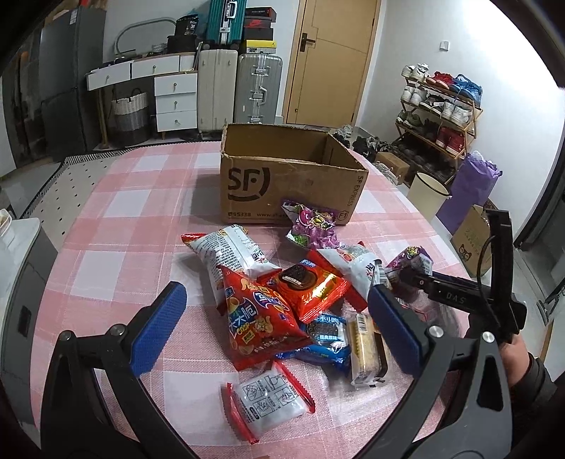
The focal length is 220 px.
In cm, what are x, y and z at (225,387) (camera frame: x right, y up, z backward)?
(-5.6, -17.0, -18.1)

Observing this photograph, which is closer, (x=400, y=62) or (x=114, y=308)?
(x=114, y=308)

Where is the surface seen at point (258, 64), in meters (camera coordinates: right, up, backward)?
(-0.203, 1.676, -1.769)

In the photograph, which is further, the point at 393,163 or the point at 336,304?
the point at 393,163

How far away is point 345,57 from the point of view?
2425 mm

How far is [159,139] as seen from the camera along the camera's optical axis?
6.582ft

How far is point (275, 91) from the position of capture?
6.677 ft

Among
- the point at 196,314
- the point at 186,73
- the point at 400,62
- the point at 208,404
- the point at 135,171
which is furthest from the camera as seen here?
the point at 400,62

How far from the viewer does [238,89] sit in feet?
6.296

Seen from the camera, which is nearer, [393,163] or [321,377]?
[321,377]

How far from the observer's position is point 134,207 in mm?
370

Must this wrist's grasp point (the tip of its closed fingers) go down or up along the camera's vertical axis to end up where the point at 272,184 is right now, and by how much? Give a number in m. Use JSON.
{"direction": "up", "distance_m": 0.100}

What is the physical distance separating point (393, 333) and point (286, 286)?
0.176 m

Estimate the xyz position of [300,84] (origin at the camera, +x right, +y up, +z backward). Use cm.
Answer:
(32.2, 206.9, -265.4)

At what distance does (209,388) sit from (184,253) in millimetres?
200

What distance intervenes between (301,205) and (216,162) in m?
0.322

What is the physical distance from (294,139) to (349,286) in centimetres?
35.6

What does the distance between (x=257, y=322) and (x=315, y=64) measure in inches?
133.03

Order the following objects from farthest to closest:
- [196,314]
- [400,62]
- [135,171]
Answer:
[400,62]
[135,171]
[196,314]

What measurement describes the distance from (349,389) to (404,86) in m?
3.415

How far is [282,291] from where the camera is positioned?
0.821ft

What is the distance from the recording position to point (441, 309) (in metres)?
0.291

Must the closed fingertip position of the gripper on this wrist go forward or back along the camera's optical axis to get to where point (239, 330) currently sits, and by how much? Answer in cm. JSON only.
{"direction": "forward", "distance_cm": 6.2}

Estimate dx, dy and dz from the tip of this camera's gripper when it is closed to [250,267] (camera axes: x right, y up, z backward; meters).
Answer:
(-0.032, -0.011, -0.122)

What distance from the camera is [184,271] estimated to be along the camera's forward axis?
0.939ft

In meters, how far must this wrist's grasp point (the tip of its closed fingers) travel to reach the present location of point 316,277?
0.133

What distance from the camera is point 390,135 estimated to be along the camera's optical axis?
8.936ft
